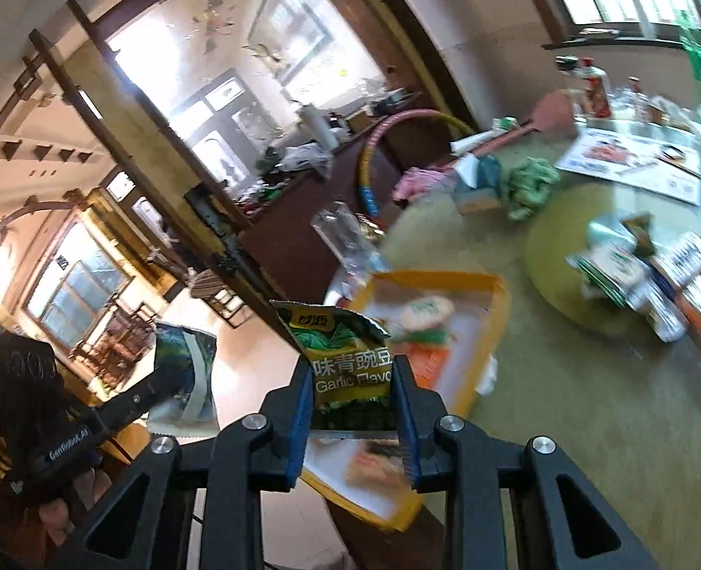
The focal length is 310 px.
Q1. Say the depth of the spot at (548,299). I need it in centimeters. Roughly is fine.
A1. 35 cm.

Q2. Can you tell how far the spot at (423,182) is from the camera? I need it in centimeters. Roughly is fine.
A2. 74 cm.

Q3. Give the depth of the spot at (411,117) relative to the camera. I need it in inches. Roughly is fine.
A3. 57 in.

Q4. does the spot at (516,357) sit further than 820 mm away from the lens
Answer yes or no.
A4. No.

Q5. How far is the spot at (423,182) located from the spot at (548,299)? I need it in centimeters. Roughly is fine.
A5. 49 cm.

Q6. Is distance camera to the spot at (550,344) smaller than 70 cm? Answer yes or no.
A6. Yes.

